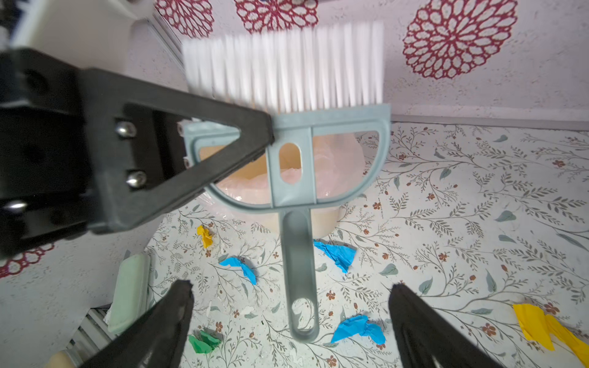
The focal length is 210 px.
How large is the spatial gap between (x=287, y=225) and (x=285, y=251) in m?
0.01

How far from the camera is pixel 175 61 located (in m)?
0.69

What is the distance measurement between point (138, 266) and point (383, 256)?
0.62 metres

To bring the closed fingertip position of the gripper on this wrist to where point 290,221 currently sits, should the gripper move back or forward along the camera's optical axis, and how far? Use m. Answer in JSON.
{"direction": "forward", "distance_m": 0.021}

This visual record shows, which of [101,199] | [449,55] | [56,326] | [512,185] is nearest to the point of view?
[101,199]

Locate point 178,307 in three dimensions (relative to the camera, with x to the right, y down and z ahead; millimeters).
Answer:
(-46, 49, 84)

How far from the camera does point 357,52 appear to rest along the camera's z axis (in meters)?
0.10

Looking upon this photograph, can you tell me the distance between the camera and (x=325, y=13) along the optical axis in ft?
1.45

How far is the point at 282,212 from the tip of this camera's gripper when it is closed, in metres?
0.04

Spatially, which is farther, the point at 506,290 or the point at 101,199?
the point at 506,290

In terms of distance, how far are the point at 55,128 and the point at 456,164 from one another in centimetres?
57.6

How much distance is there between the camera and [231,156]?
9.7 centimetres

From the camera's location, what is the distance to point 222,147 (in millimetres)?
105

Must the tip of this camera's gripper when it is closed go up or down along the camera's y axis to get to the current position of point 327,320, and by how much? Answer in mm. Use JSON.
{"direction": "down", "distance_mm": 201}

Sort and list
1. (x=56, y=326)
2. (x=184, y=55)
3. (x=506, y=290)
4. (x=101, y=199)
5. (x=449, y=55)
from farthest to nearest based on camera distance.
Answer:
(x=56, y=326) → (x=449, y=55) → (x=506, y=290) → (x=184, y=55) → (x=101, y=199)

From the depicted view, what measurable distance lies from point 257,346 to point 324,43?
0.49 m

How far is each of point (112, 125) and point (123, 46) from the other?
5.9 centimetres

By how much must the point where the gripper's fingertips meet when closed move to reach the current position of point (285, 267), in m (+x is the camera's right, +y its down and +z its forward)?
(-0.003, -0.003, 0.025)

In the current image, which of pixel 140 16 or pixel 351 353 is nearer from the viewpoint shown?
pixel 140 16

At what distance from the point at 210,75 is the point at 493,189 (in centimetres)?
52.9

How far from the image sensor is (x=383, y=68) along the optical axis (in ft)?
0.34

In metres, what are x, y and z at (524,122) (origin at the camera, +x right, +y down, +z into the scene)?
(0.508, -0.116, 0.450)

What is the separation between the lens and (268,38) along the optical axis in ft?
0.34

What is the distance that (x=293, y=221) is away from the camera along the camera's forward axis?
0.379 feet

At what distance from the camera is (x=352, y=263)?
1.381 ft

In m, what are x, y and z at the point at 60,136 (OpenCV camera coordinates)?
(-0.087, -0.015, 0.077)

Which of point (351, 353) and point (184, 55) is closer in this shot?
point (184, 55)
